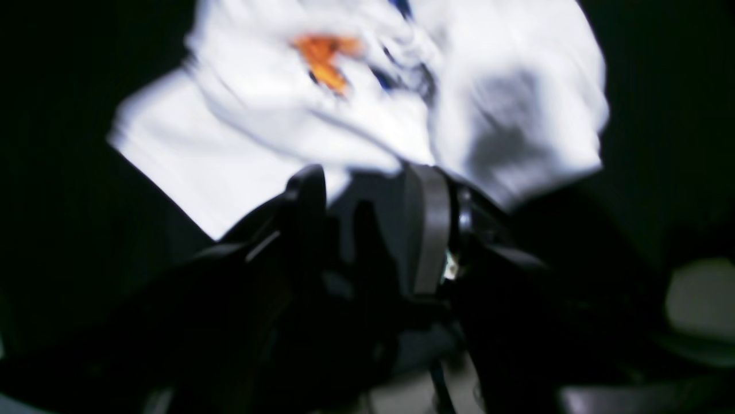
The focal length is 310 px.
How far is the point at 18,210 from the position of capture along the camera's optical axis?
0.867 ft

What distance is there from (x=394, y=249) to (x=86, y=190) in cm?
26.7

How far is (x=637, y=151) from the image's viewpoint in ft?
0.758

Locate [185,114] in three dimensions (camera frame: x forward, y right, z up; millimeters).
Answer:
(262, -159, 81)

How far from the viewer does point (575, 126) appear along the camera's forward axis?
0.758 ft

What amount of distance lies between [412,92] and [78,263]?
12.31 inches

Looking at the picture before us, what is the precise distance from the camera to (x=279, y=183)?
0.839 feet

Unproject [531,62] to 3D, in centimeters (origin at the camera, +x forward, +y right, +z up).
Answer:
(24.1, 12.3, 11.4)

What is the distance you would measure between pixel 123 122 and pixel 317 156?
0.175 metres

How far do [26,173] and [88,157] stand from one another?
0.194 ft

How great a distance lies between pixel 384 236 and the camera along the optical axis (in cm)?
24.3

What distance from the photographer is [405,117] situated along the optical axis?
0.247m

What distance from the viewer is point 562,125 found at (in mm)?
232

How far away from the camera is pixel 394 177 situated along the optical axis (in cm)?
25.0

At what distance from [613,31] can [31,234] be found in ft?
1.674

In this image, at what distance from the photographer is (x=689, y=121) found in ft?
0.756

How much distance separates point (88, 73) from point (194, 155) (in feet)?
0.426

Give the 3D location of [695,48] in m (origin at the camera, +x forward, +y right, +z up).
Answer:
(0.236, 0.250, 0.126)
